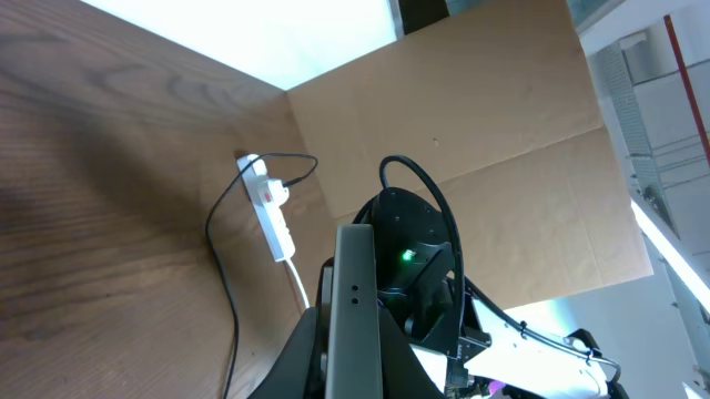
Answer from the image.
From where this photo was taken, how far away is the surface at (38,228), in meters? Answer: 0.305 m
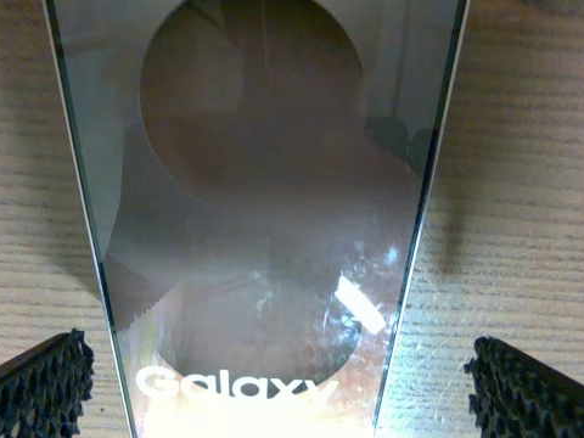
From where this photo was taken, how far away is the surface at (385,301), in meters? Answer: 0.104 m
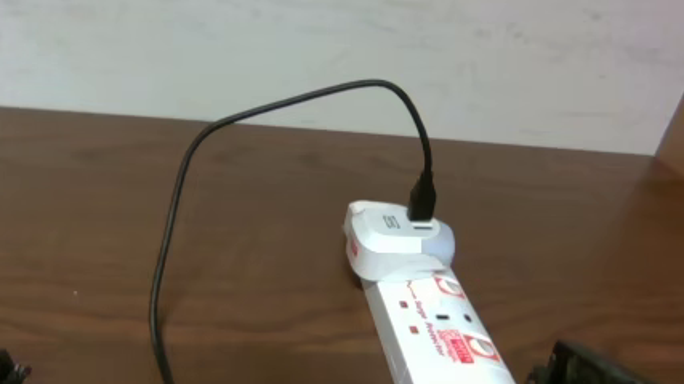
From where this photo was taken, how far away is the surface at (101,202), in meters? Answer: 0.414 m
